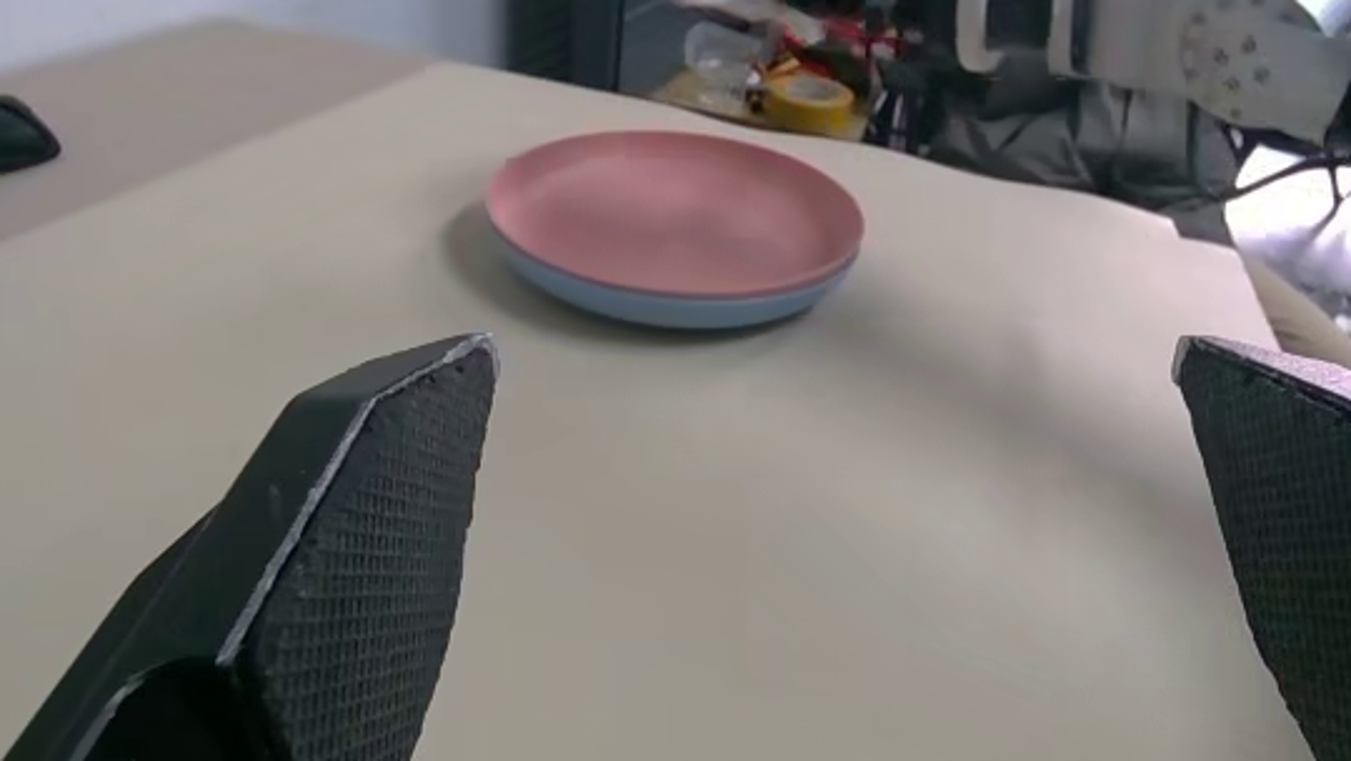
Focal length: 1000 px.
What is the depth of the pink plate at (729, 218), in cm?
50.8
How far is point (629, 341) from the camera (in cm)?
43.9
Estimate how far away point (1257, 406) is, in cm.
8.8
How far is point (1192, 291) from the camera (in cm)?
57.3
